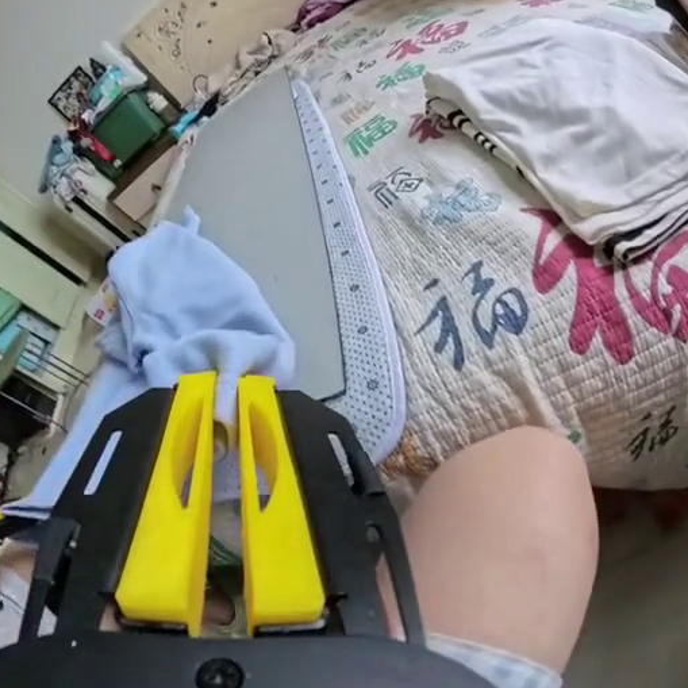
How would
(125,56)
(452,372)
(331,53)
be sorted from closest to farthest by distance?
(452,372), (331,53), (125,56)

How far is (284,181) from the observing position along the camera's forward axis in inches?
26.15

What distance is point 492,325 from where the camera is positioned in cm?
33.2

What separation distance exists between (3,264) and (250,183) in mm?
2294

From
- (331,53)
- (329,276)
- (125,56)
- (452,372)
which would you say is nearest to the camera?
(452,372)

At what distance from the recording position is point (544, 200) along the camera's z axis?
38.0cm

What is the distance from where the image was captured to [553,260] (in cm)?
32.9

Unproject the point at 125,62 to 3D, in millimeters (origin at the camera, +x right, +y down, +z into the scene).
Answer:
(-1125, -1716, 1671)

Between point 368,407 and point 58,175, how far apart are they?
2.38m

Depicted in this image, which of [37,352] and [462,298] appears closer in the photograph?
[462,298]

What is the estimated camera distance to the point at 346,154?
0.63 m

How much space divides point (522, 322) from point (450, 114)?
341mm

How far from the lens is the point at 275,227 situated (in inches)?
22.88

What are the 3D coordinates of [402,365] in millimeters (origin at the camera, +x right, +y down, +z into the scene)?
(54, 19, 355)

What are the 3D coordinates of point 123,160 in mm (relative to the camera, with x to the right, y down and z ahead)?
(-1222, -1143, 1881)

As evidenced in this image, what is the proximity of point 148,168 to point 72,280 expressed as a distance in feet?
4.14

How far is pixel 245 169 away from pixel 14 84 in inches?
93.74

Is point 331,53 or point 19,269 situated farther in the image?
point 19,269

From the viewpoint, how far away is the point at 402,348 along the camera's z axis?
1.201 feet

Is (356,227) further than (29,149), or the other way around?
(29,149)

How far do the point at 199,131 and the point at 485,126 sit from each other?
56.98 inches

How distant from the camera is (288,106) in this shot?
37.45 inches

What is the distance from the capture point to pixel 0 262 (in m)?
1.81
